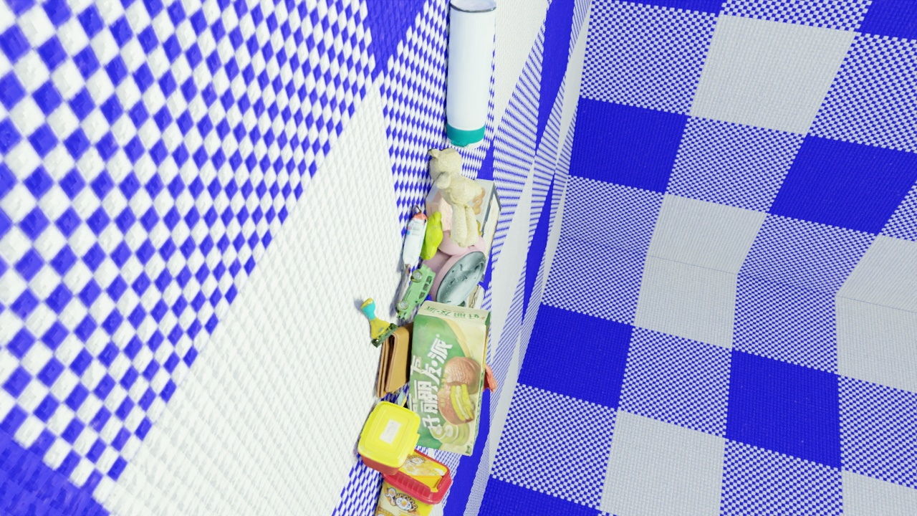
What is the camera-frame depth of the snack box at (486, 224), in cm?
138.4
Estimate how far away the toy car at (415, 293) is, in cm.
99.2
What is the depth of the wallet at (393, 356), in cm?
104.0
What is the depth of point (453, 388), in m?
1.024
